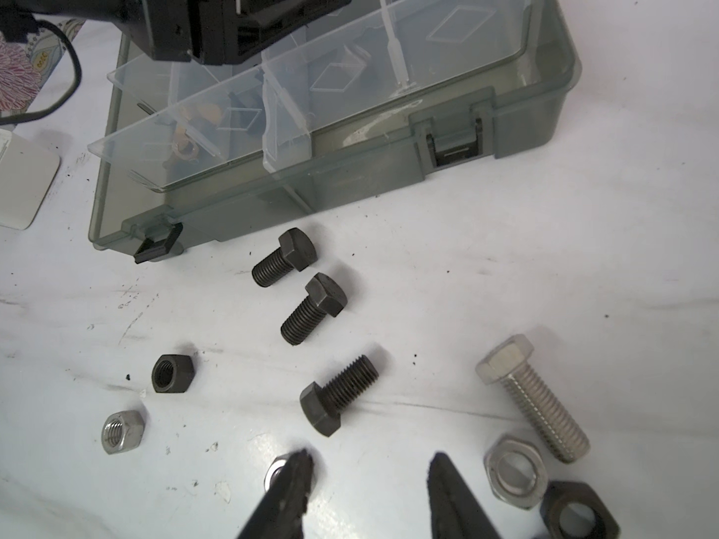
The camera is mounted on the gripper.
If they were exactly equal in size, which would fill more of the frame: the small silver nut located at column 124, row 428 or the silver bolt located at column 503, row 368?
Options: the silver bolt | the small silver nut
the silver bolt
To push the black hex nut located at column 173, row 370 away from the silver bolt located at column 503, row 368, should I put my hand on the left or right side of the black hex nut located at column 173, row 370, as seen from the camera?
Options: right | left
right
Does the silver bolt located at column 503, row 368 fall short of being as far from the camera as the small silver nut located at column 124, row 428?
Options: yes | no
yes
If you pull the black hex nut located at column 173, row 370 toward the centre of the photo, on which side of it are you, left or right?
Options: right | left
right
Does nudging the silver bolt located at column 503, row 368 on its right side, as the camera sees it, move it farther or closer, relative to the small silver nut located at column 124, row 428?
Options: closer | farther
closer
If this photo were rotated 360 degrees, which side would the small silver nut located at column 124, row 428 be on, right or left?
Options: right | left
left
